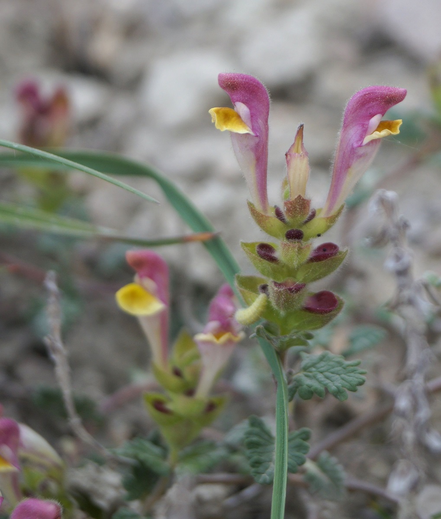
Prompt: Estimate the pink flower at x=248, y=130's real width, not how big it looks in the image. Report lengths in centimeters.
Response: 0.9

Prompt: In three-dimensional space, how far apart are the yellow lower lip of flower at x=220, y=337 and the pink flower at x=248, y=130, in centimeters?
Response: 4.4

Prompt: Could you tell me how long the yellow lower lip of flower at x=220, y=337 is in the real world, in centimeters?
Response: 1.0

